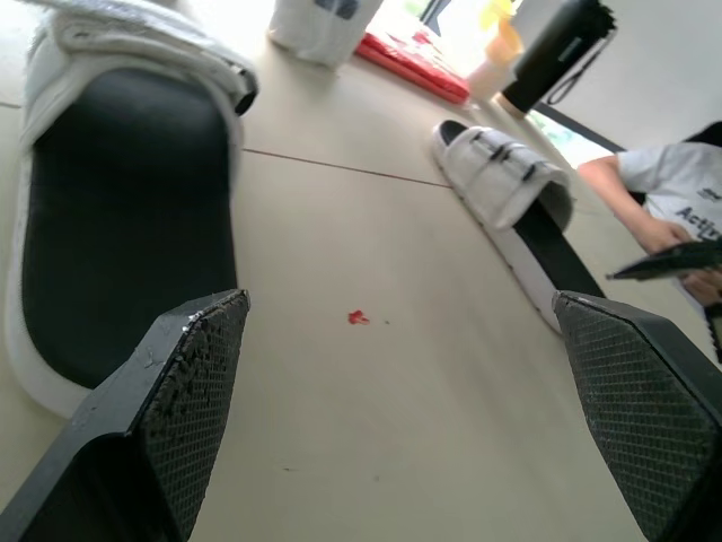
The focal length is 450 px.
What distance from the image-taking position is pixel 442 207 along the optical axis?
1.134ft

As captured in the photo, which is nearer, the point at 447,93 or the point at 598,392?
the point at 598,392

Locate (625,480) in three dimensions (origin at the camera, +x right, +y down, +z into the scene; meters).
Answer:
(0.044, 0.035, 0.074)

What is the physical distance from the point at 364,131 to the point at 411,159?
4.5 centimetres

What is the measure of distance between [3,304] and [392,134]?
12.08 inches

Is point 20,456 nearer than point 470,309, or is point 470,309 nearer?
point 20,456

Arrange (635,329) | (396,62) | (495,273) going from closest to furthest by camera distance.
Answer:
1. (635,329)
2. (495,273)
3. (396,62)

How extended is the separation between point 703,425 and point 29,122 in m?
0.210

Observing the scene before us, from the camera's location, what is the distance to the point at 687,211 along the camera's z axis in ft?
2.761

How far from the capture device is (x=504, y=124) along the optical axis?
23.49 inches

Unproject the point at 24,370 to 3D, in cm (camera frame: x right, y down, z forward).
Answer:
(-10.0, 2.9, 12.9)

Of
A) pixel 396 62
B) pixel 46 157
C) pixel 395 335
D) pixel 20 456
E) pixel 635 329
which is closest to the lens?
pixel 635 329

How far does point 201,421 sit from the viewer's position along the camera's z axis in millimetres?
73

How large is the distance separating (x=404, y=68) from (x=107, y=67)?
36.2cm

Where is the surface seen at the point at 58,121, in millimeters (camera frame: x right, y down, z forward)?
(-116, -58, 166)

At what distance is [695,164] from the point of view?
852mm

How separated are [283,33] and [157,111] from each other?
0.692 feet

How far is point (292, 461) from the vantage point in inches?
6.40

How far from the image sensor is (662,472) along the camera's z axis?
64 mm

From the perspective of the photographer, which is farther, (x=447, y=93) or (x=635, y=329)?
(x=447, y=93)

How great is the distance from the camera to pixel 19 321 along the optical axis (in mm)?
135

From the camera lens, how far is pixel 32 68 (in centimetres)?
16.5

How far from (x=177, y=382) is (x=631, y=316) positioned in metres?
0.074
